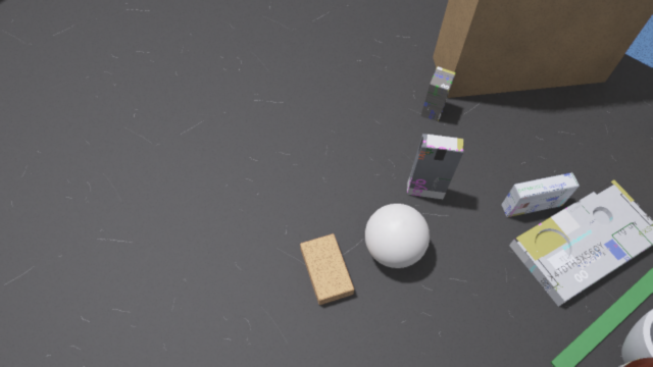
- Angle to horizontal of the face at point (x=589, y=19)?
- ~90°
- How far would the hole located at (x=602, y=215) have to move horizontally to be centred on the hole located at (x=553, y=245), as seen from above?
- ~62 mm
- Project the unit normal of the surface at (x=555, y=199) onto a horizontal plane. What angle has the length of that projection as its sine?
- ~90°
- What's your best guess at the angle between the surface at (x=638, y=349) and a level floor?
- ~83°
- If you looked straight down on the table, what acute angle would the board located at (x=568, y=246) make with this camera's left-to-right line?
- ~30°
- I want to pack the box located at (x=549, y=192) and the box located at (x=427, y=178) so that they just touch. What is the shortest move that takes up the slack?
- ~57 mm
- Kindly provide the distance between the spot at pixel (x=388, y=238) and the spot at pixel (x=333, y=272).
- ~61 mm
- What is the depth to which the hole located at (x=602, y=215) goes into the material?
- ~7 mm
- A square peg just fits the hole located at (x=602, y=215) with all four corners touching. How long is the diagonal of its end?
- ~19 mm
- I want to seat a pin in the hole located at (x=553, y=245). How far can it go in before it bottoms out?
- ~5 mm
